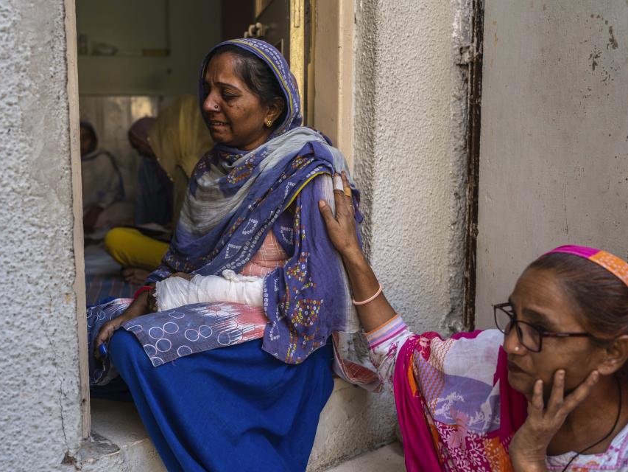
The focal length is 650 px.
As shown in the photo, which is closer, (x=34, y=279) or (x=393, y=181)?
(x=34, y=279)

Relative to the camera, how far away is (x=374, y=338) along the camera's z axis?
2314 mm

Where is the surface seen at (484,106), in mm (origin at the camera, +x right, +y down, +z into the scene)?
(765, -581, 2921)

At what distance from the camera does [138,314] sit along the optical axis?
2325 mm

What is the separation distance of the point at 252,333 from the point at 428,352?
0.60 metres

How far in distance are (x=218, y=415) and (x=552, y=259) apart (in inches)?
43.9

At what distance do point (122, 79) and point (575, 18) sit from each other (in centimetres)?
576

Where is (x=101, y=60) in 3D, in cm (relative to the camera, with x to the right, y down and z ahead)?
(-233, -193, 711)

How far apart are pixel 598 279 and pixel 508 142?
126cm

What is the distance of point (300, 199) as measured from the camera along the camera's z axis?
2.26m

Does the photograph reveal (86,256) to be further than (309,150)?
Yes

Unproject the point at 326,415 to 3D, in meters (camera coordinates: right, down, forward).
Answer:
(0.05, 0.71, 2.58)

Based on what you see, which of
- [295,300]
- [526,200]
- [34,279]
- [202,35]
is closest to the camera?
[34,279]

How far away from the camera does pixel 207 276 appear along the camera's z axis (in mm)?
2305

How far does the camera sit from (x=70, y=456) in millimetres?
1874

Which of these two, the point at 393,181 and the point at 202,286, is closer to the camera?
the point at 202,286

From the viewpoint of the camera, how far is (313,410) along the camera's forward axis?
2410 millimetres

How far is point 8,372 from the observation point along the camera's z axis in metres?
1.72

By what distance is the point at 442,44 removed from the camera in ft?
9.51

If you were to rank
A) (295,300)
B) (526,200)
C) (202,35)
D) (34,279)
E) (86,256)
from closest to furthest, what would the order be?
(34,279)
(295,300)
(526,200)
(86,256)
(202,35)

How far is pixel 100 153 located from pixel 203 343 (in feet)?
17.2

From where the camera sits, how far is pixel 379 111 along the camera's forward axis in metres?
2.68

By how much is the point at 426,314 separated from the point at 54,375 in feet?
5.63
